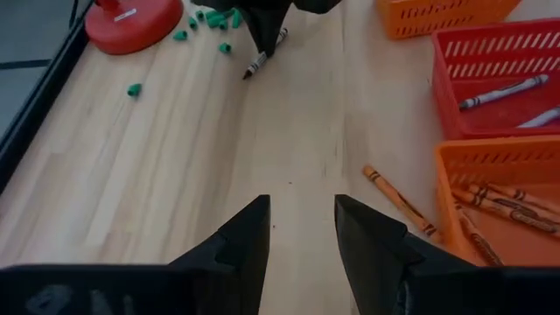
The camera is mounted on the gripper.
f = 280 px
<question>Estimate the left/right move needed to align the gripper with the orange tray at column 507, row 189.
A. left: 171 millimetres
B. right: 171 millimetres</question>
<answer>B</answer>
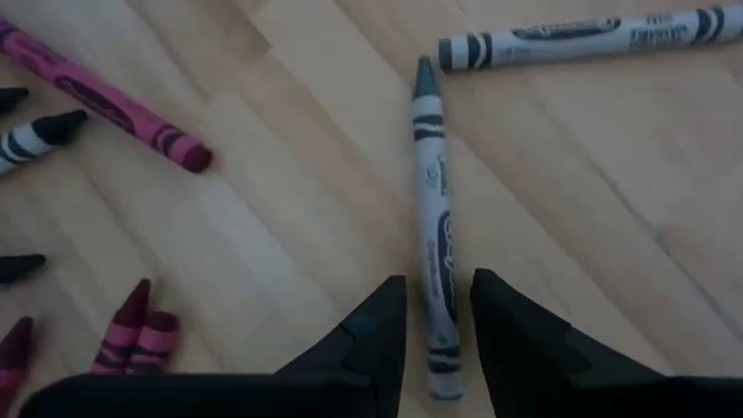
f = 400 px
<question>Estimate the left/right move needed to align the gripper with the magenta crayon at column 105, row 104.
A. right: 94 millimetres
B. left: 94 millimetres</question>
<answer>B</answer>
